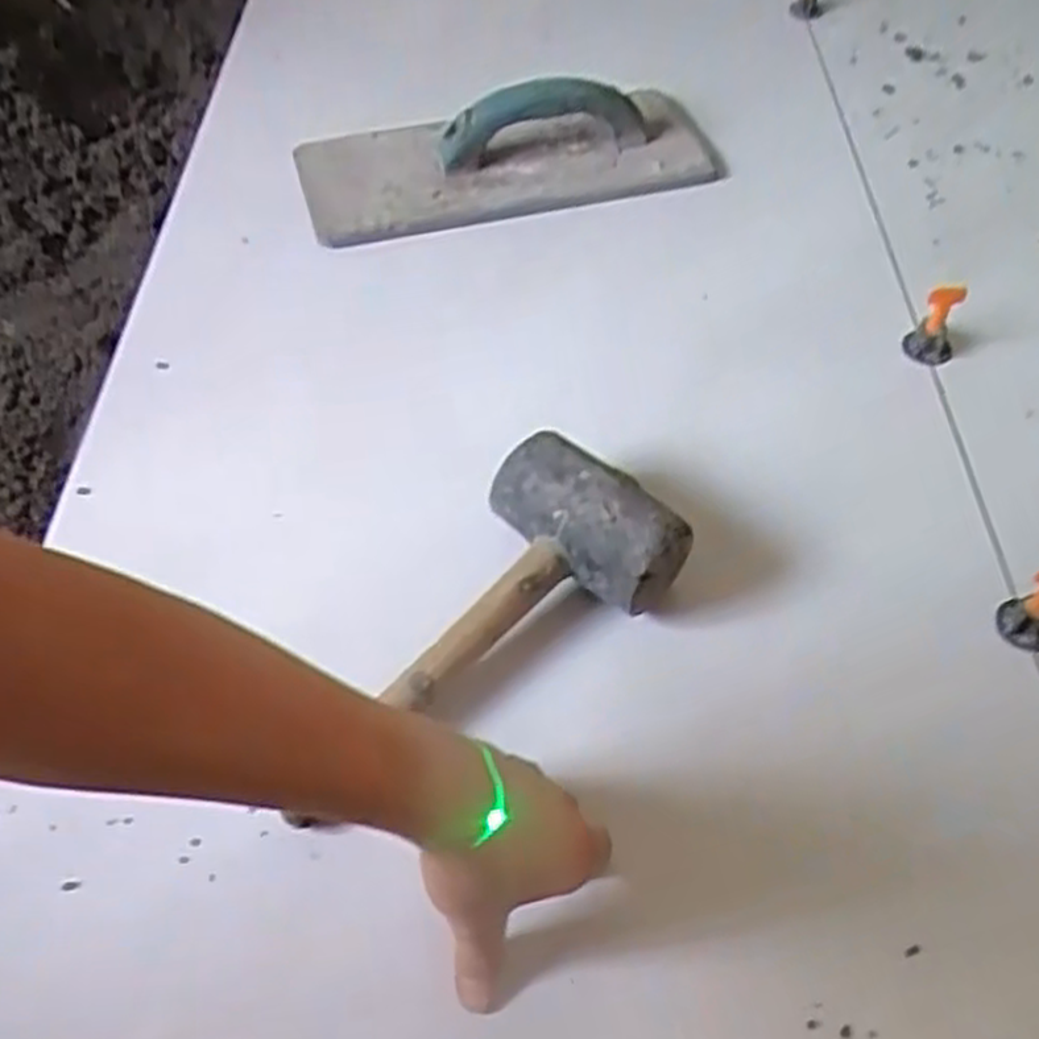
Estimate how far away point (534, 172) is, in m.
0.77
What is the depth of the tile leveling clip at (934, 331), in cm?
71.0
